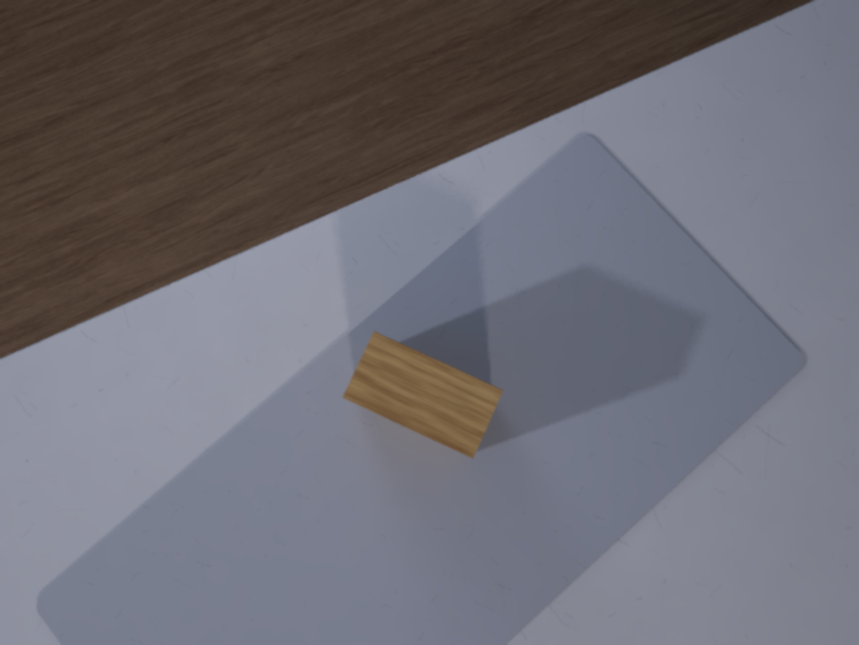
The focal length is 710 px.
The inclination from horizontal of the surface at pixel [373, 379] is 0 deg.
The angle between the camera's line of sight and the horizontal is 81 deg.
